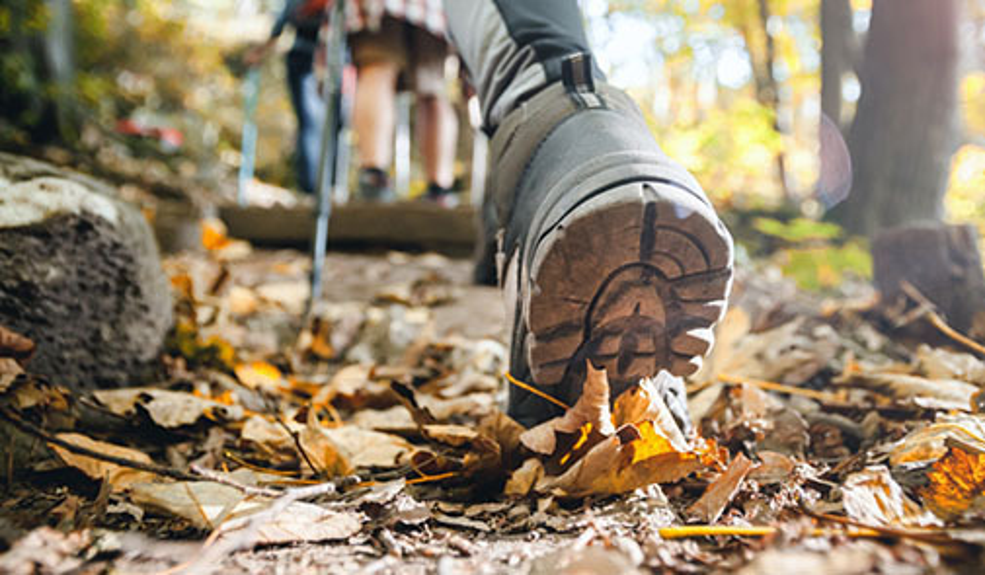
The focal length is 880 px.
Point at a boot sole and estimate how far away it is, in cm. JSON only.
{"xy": [627, 289], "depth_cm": 37.7}
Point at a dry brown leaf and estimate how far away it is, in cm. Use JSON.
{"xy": [611, 449], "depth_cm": 35.9}
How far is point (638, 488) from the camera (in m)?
0.366
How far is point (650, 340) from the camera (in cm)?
38.5
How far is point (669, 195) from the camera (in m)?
0.365
